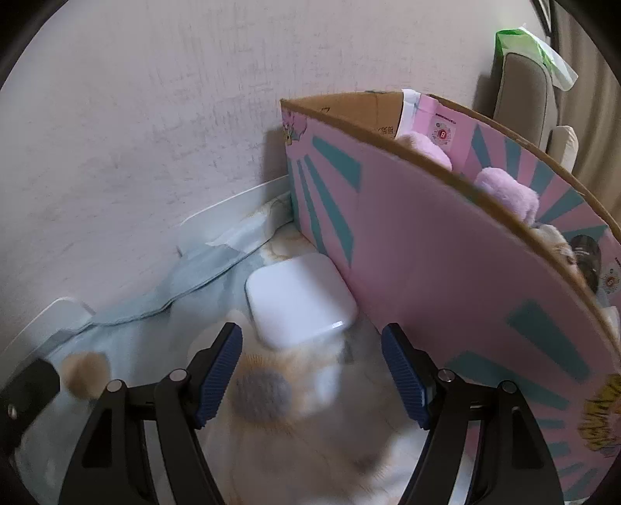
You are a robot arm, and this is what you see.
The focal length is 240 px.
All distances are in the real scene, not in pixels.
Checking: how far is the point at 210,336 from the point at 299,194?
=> 10.2 cm
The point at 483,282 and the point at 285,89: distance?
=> 16.2 cm
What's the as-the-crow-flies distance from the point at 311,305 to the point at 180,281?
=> 8.9 cm
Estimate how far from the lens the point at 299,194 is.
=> 14.7 cm
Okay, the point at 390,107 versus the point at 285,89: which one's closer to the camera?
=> The point at 285,89
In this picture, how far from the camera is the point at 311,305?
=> 13.1 cm
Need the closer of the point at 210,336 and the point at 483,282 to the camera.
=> The point at 483,282
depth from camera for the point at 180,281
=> 14.3 cm
